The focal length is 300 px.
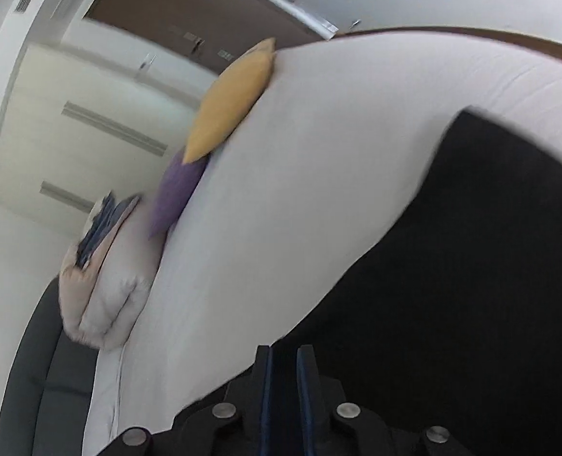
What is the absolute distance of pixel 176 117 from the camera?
8.729 ft

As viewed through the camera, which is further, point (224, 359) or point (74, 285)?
point (74, 285)

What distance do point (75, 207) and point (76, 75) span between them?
137.1 centimetres

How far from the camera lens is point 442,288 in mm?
148

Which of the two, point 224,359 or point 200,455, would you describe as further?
point 224,359

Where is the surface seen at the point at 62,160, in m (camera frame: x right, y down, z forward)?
(-2.144, -0.768, 2.323)

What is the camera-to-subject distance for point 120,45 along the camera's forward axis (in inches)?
87.80

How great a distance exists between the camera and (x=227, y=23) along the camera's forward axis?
2549 millimetres

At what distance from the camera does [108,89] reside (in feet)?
7.335

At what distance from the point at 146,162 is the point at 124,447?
9.911 feet

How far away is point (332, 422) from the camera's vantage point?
0.067 metres

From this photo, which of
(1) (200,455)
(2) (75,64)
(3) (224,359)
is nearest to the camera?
(1) (200,455)

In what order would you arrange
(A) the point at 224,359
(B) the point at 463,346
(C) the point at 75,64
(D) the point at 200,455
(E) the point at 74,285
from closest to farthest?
1. (D) the point at 200,455
2. (B) the point at 463,346
3. (A) the point at 224,359
4. (E) the point at 74,285
5. (C) the point at 75,64

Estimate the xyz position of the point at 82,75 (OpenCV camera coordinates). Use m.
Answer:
(-1.826, -1.525, 2.056)

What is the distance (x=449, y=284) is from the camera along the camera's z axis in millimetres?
146

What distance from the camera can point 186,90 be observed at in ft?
8.936

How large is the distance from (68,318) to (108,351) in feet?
1.193

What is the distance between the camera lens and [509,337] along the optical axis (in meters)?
0.105

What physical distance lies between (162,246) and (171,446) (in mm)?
1328

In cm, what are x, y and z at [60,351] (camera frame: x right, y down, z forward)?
(-148.7, 75.1, 144.7)

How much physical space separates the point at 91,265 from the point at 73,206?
2021 millimetres

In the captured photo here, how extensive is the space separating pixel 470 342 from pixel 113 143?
120.07 inches

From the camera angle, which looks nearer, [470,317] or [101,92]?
[470,317]
